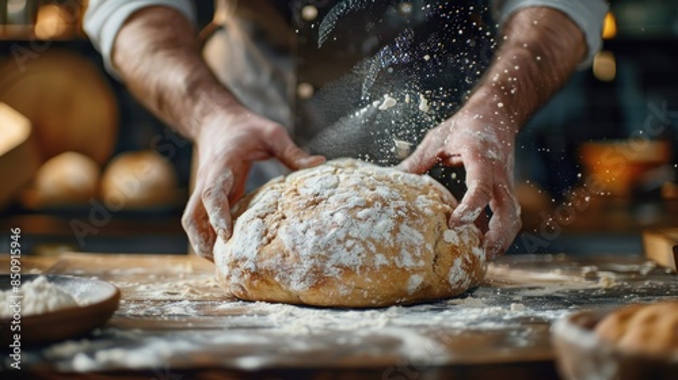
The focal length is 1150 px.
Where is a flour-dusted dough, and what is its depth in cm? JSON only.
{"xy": [347, 240], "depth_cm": 114.0}
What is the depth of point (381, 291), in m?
1.137
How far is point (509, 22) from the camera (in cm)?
146.4
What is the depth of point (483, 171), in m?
1.222
